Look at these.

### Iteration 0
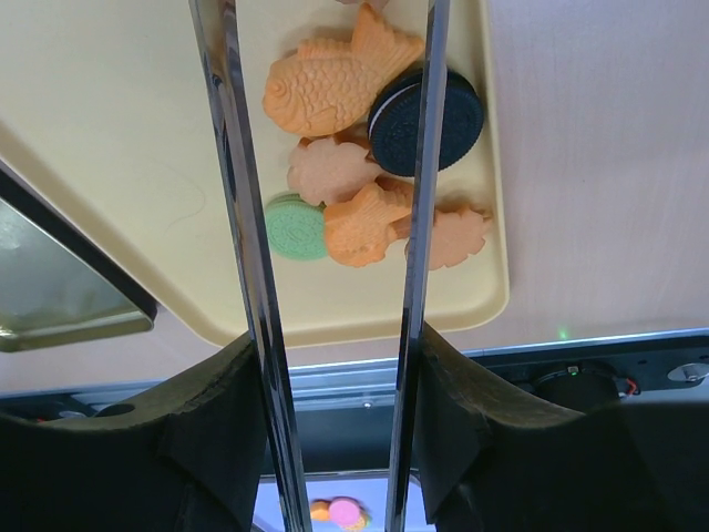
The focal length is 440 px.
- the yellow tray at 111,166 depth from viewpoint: 21.5 centimeters
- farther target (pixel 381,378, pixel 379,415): pixel 379,415

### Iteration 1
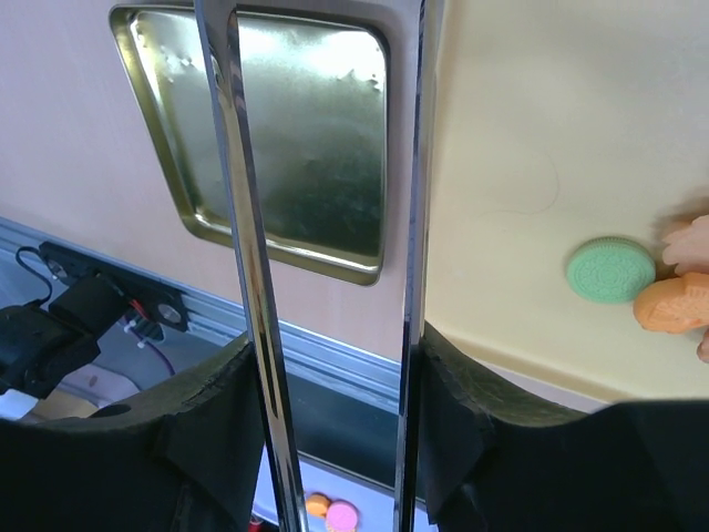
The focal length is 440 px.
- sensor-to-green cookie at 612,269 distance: 24.1 centimeters
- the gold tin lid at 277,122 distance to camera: 27.1 centimeters
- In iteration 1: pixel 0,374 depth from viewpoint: 38.5 centimeters
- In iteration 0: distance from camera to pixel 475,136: 18.0 centimeters
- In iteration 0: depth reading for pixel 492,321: 31.6 centimeters
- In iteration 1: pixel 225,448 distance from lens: 8.6 centimeters
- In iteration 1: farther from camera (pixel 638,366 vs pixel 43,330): pixel 43,330
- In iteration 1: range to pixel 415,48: 21.2 centimeters
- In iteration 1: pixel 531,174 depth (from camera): 23.0 centimeters
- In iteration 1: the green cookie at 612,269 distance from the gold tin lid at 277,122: 21.3 centimeters
